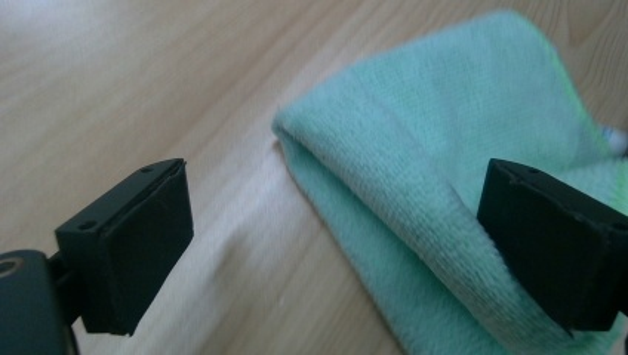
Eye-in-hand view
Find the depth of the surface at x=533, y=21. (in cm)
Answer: 18.3cm
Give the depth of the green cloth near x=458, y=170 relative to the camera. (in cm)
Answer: 13.2cm
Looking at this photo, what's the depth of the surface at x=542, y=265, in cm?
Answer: 7.1cm
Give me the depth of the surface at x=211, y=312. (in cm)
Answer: 11.7cm
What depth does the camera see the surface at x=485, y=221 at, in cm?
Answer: 9.0cm
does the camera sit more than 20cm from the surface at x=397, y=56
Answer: No
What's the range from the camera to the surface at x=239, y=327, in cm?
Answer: 11.6cm
